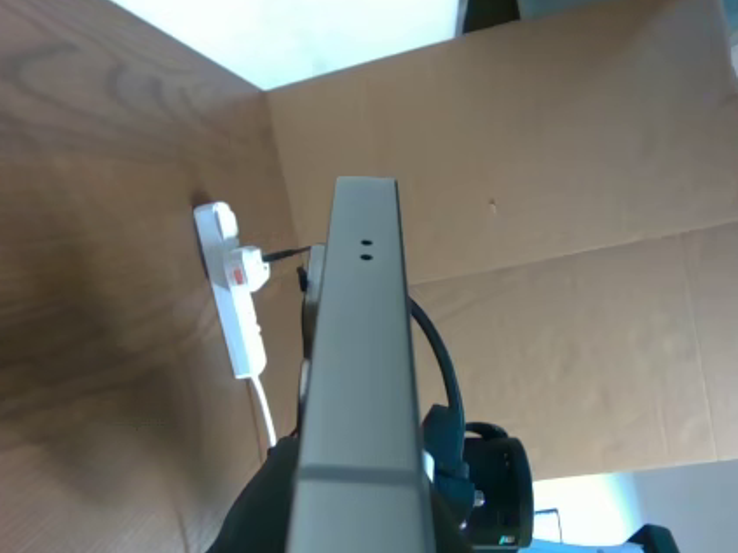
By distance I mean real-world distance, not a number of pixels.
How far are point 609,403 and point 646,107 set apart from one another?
506 mm

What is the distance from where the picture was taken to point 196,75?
723mm

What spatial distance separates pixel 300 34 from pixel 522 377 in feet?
2.24

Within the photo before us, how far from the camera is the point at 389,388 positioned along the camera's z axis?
8.6cm

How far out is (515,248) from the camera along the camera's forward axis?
39.26 inches

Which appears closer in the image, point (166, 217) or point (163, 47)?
point (166, 217)

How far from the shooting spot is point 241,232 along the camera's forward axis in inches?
30.35

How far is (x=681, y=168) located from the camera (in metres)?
0.94

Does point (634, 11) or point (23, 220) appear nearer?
point (23, 220)

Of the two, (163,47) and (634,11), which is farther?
(634,11)

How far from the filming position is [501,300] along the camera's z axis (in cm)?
101.4

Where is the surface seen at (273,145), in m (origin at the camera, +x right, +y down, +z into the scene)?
(-0.176, -0.238, 1.023)

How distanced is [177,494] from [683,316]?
2.807 ft

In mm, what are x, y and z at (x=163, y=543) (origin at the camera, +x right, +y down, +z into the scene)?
(-166, 215, 451)

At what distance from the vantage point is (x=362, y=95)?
1002 millimetres

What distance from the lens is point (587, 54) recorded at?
3.080 ft

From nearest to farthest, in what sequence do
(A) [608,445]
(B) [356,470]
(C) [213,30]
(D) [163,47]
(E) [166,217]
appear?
1. (B) [356,470]
2. (E) [166,217]
3. (D) [163,47]
4. (C) [213,30]
5. (A) [608,445]

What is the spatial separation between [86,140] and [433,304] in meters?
0.69

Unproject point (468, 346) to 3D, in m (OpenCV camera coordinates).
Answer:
(0.177, 0.125, 1.033)

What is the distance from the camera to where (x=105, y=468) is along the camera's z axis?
0.40m

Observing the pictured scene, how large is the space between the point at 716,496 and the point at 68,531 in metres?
3.98

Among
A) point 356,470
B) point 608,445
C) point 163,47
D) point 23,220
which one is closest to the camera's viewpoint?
point 356,470

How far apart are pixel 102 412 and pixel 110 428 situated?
1.5cm
